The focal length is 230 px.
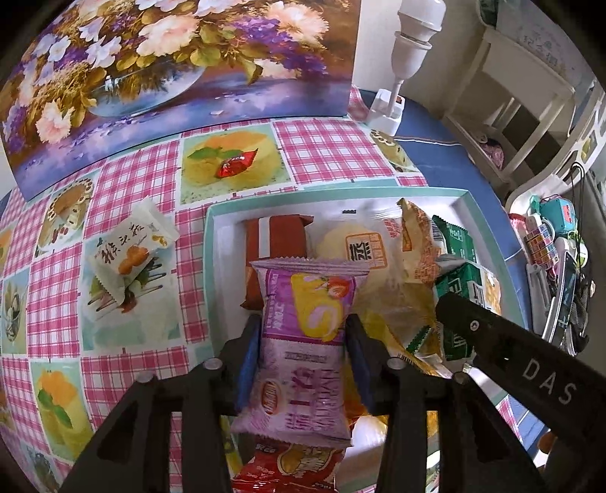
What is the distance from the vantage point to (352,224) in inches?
6.59

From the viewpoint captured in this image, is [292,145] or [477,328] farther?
[292,145]

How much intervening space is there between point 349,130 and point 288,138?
3.62 inches

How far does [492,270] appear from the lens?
0.679ft

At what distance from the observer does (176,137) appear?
0.804 ft

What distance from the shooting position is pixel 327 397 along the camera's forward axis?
8.9cm

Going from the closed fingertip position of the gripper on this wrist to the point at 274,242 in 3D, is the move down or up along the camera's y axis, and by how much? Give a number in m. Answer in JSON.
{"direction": "up", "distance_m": 0.047}

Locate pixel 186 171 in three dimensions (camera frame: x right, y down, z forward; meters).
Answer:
(-0.128, -0.097, 0.221)

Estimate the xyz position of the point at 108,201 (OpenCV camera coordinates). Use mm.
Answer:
(-225, -67, 194)

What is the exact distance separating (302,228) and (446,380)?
134 mm

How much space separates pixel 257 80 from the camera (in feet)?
0.745

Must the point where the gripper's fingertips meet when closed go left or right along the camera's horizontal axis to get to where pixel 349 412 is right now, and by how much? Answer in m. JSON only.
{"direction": "right", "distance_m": 0.024}

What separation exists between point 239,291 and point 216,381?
0.106 m

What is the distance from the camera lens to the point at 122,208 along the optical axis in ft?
0.633

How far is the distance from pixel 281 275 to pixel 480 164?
50.2 centimetres

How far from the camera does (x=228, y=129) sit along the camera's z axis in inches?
10.13

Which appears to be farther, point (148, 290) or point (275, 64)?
point (275, 64)

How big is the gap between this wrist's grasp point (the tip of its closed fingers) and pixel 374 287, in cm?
4.9

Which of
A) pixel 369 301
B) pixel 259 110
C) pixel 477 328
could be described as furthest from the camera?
pixel 259 110

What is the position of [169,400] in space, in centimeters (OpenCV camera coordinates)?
(-4.7, 5.0, 6.2)

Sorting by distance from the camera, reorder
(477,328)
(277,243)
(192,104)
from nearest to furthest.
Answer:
1. (477,328)
2. (277,243)
3. (192,104)

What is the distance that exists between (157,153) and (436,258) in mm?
317

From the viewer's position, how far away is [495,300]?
114 millimetres

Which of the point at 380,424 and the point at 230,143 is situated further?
the point at 230,143

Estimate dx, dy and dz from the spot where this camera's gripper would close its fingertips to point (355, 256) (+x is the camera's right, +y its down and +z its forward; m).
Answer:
(0.035, -0.037, 0.018)

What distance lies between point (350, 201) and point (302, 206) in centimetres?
4.7

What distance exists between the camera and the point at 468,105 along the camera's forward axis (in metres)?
0.378
